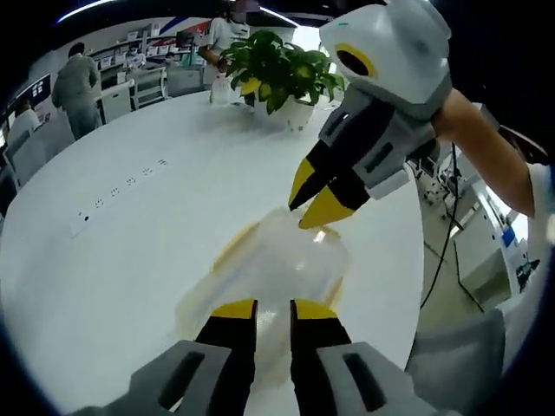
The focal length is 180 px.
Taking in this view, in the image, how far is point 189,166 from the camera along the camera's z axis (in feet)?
1.140

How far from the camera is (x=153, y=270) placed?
0.195 m

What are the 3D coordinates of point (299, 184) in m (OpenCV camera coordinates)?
(0.022, -0.027, 0.158)

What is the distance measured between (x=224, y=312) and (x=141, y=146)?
50.5 centimetres

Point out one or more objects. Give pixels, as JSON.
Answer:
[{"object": "white table", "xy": [113, 251]}, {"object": "clear container", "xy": [264, 269]}]

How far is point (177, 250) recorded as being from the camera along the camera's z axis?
0.225 metres

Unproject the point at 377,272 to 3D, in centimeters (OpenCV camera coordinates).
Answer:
(17.4, 9.7, 26.2)

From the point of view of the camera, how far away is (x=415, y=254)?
0.307 meters

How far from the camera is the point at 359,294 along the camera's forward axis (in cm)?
23.1

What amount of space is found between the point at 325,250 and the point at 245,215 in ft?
0.450

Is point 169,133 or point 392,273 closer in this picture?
point 392,273

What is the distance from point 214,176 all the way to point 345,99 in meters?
0.280

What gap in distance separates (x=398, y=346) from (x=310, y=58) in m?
0.660

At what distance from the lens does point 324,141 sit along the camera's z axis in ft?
0.461

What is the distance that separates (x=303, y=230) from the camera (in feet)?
0.960

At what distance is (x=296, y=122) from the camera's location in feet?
1.659

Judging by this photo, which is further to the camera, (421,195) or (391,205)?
(421,195)

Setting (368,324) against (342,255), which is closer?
(368,324)
